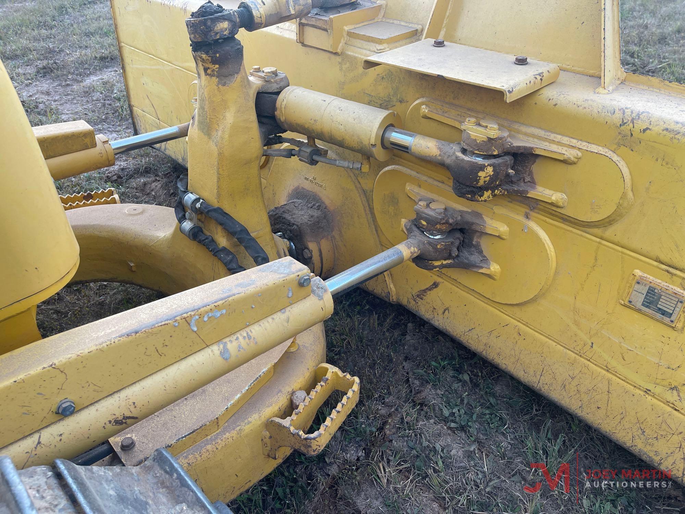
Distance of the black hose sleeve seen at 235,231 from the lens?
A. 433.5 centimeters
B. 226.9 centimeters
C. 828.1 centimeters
B

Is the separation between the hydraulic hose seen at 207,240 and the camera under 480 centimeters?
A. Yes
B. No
A

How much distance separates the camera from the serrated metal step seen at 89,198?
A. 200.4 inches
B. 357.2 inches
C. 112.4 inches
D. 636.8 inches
C

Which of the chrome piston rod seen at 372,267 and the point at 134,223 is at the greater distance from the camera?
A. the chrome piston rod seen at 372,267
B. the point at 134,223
B

